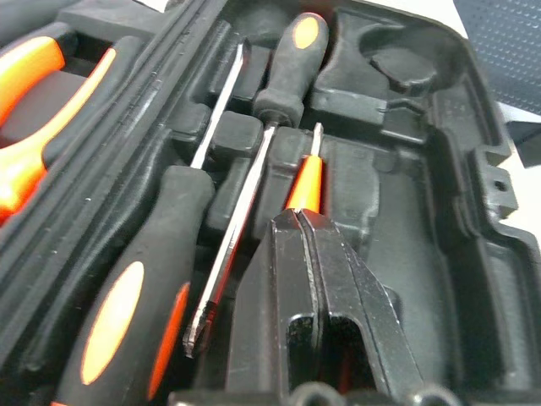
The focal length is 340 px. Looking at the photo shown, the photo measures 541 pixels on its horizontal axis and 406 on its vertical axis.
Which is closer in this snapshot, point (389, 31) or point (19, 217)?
point (19, 217)

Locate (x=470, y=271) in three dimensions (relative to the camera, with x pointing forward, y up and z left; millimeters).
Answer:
(114, -24, -69)

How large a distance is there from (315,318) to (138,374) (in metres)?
0.048

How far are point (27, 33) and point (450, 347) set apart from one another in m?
0.209

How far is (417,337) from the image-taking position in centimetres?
10.8

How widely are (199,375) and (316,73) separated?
5.32 inches

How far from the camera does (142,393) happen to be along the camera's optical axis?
0.254ft

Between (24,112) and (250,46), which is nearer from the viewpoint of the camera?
(24,112)

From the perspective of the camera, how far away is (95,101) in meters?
0.121

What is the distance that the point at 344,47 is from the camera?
16.9cm

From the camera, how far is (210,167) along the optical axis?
0.126 meters

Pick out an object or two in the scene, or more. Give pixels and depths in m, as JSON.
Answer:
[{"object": "slim orange tester screwdriver", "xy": [304, 178], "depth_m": 0.119}]

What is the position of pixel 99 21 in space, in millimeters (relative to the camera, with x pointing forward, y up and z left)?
(155, 86, 81)

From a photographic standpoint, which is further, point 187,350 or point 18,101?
point 18,101

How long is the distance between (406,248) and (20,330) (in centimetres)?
12.2

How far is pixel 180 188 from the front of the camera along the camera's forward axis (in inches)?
4.32

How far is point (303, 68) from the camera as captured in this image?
153 millimetres

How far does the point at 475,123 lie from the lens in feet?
0.479
